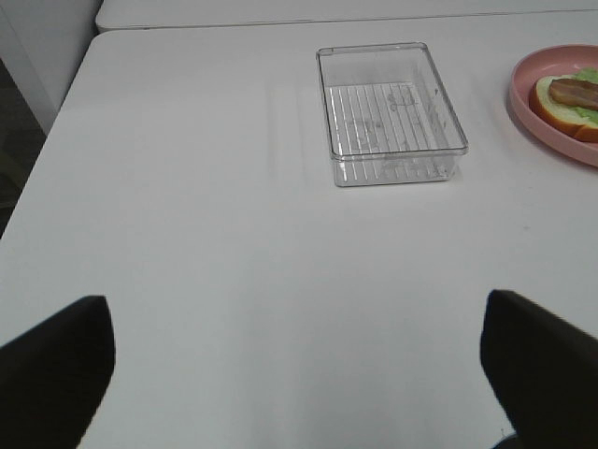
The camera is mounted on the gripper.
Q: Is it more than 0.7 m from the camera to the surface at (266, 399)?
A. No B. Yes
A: A
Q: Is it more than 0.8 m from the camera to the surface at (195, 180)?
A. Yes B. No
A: B
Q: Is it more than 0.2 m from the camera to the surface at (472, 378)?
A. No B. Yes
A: B
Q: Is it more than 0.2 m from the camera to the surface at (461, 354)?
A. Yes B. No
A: A
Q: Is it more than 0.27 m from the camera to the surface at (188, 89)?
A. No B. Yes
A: B
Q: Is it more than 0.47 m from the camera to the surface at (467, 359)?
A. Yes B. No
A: B
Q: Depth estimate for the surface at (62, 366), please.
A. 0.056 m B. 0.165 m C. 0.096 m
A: C
